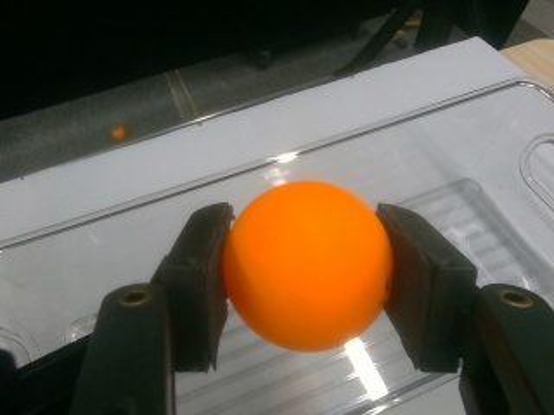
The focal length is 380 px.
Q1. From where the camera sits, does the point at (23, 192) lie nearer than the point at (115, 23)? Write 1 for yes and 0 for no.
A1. 1

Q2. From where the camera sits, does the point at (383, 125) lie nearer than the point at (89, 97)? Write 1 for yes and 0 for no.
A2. 1

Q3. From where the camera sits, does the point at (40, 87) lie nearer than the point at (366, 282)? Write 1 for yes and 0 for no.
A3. 0

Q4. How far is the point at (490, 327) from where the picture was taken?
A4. approx. 6.1 cm

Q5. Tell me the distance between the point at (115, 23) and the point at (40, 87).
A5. approx. 28.1 cm

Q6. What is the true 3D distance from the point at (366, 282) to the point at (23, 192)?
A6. approx. 24.6 cm

